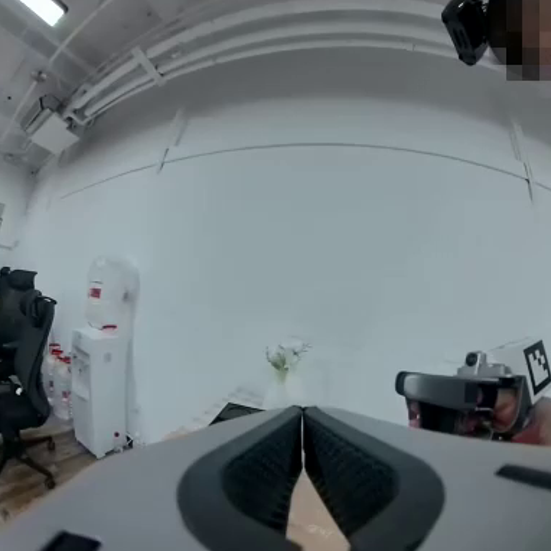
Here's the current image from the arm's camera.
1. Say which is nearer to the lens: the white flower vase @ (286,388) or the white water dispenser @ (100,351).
white flower vase
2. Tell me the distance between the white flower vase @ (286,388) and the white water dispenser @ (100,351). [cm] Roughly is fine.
120
